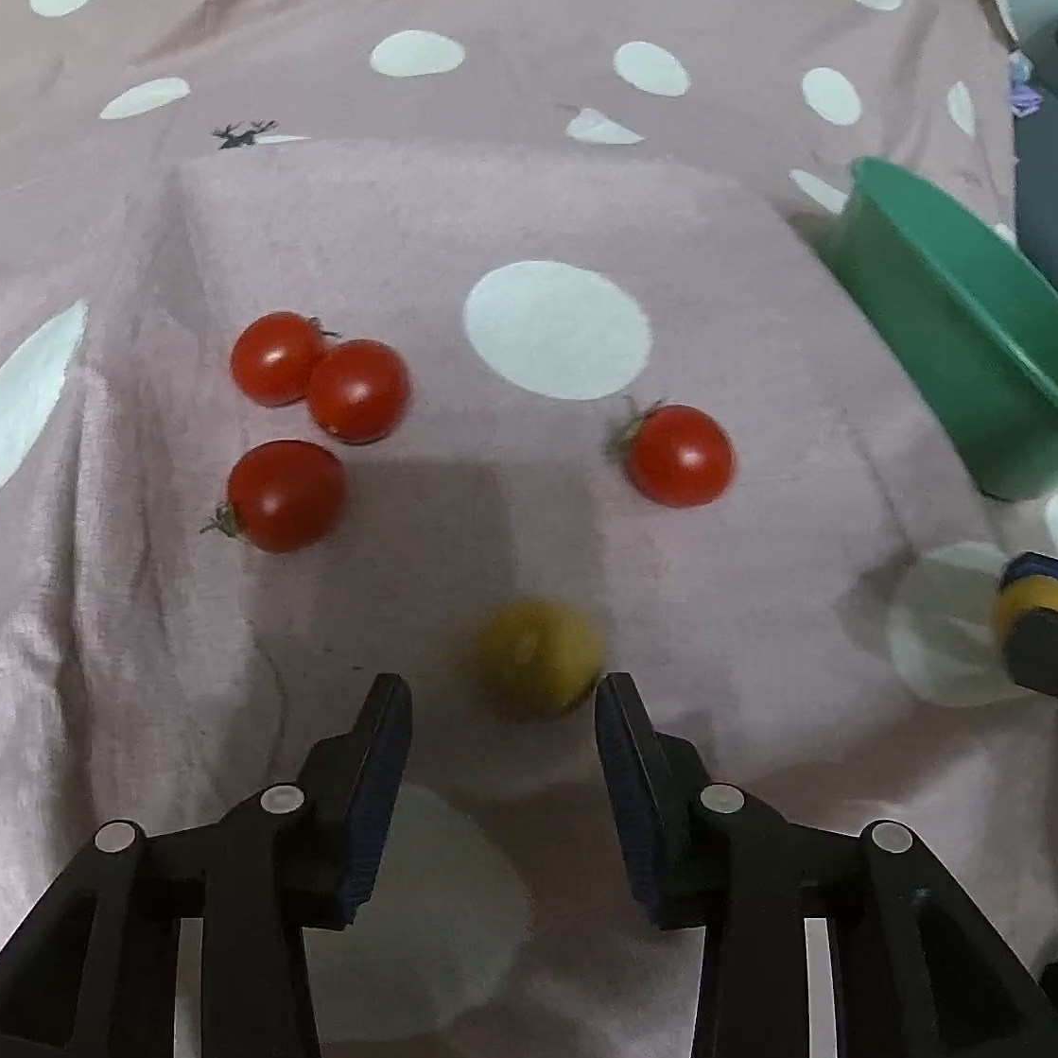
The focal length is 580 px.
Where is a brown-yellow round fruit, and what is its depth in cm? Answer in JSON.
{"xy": [539, 650], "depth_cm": 12.8}
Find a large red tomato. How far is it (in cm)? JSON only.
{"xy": [286, 492], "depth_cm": 12.6}
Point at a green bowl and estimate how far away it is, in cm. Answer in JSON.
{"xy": [975, 325], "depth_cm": 15.3}
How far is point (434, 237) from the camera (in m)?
0.205
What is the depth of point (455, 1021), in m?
0.074
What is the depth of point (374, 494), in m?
0.154
